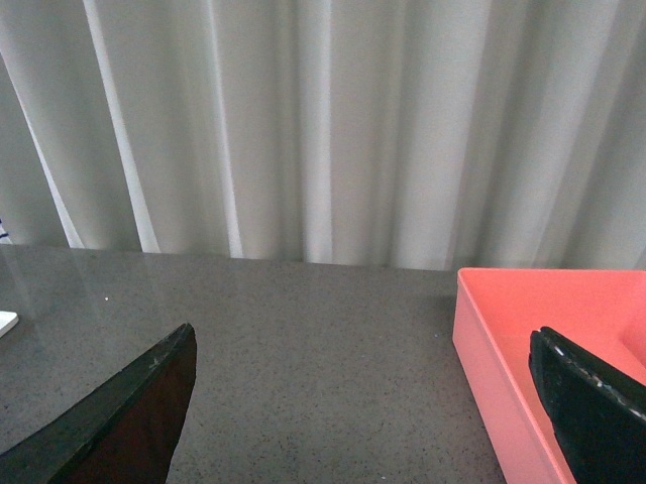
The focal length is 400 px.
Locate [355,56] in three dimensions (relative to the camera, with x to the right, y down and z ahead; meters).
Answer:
(0.043, -0.256, 0.537)

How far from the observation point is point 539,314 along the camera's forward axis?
51.9cm

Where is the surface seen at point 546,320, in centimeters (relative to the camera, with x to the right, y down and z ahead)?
(29.2, 9.6, 52.3)

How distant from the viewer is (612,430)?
0.074 metres

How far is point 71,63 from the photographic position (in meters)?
0.606

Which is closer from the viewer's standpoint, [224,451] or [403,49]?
[224,451]

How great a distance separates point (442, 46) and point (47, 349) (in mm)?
650

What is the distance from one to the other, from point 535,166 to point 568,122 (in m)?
0.073

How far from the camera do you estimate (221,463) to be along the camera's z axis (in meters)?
0.379

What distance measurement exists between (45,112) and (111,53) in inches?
6.50

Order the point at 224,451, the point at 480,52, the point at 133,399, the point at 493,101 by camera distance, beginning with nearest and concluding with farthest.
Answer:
the point at 133,399 → the point at 224,451 → the point at 480,52 → the point at 493,101

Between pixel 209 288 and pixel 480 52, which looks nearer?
pixel 480 52

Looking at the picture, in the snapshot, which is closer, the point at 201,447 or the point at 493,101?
the point at 201,447

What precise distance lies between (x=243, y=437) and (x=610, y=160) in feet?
2.073

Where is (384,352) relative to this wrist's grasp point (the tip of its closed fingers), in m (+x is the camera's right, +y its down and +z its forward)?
(0.068, 0.111, 0.407)

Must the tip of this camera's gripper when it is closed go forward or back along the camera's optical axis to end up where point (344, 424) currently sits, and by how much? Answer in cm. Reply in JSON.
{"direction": "forward", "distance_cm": 31.6}

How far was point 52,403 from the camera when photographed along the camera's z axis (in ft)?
1.451

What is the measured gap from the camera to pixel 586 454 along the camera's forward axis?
0.081 m

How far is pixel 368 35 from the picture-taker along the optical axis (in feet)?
1.741

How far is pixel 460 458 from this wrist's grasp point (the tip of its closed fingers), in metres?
0.354

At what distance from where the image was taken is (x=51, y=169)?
0.662m

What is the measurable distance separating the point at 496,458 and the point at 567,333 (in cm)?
23.6

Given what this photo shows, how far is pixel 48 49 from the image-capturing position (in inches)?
23.12

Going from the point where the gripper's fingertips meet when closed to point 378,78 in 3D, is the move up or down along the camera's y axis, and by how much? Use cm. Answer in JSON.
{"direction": "up", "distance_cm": 26.0}

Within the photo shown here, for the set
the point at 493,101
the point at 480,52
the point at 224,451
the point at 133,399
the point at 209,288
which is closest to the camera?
the point at 133,399

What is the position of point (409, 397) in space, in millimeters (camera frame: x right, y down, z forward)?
(95, 167, 444)

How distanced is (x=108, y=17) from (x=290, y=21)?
243 millimetres
